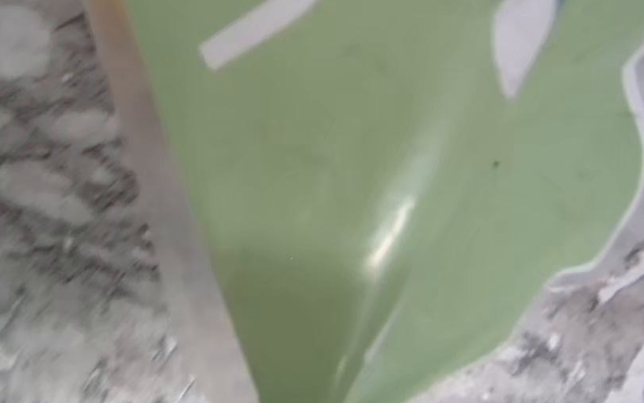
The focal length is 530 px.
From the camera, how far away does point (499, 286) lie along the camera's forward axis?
0.568 ft

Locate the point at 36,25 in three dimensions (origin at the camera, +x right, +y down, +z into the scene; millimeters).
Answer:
(-83, -48, 146)

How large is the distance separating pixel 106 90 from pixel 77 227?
0.038 metres

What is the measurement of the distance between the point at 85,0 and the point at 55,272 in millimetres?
75

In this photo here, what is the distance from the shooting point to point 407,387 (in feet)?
0.551

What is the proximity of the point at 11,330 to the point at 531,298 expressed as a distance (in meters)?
0.156

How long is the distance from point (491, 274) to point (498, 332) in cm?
1.7

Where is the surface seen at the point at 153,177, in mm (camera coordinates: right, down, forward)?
(-50, -7, 154)

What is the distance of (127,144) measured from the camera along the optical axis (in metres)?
0.152

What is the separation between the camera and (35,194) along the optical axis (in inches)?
5.77

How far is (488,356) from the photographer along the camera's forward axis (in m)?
0.172

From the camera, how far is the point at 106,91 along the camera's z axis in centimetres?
15.0

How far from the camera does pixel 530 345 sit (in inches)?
6.87

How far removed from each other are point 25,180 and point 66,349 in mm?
47

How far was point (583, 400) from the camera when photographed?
17.8 centimetres

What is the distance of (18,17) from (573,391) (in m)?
0.199

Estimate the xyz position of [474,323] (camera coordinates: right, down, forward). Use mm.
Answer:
(46, 35, 172)

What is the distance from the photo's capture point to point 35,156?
0.480 feet
